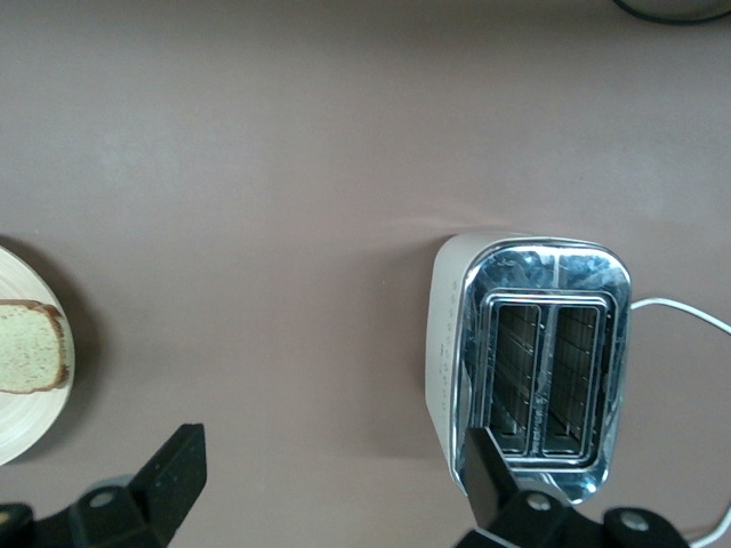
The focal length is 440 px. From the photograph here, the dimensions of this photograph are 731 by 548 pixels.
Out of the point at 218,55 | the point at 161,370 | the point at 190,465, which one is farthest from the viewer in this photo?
the point at 161,370

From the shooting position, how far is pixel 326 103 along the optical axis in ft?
1.722

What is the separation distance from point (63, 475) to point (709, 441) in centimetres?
87.1

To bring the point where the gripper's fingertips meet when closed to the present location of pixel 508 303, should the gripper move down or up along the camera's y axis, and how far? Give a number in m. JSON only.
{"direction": "up", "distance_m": 0.037}

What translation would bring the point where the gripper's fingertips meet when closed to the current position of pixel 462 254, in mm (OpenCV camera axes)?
(101, -81, 263)

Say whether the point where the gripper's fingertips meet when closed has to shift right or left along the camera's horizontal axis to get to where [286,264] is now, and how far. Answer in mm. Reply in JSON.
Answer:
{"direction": "left", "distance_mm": 91}

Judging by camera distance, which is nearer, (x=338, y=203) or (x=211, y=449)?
(x=338, y=203)

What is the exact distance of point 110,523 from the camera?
9.6cm

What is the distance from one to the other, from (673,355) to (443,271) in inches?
14.02

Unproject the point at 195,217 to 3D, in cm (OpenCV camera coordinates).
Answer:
(-21.1, -7.2, 53.8)

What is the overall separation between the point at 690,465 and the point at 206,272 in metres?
0.698

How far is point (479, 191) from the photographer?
0.544m

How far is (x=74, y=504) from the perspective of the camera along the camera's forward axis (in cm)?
10.4

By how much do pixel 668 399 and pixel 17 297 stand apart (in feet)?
2.722

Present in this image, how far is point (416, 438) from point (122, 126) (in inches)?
21.09

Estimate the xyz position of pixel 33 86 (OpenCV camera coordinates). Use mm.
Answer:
(-392, -223, 514)

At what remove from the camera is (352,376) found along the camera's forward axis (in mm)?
571

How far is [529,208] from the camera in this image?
548 mm

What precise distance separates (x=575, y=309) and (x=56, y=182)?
60.1 centimetres

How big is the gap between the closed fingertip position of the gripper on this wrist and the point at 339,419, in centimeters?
43.5

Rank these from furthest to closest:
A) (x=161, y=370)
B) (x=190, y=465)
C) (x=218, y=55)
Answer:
1. (x=161, y=370)
2. (x=218, y=55)
3. (x=190, y=465)

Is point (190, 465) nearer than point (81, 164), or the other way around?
point (190, 465)

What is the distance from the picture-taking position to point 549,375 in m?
0.401

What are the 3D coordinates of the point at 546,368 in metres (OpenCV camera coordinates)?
(0.161, 0.084, 0.398)

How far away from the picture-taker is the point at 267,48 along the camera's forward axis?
1.689 ft

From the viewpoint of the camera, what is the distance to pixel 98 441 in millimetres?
575
